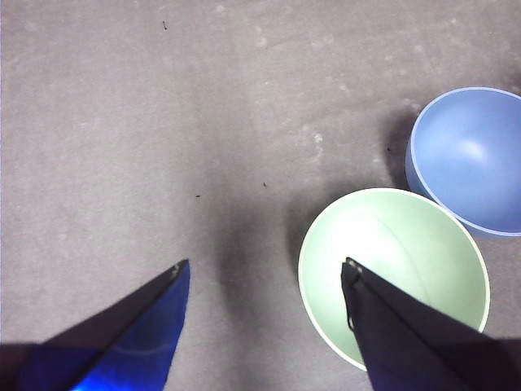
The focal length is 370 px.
Prompt: Please say whether the green bowl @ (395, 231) lies to the right of the robot's hand.
Response: yes

Prompt: how far do I still have to push forward to be even with the green bowl
Answer in cm. Just the number.
Response: 20.5

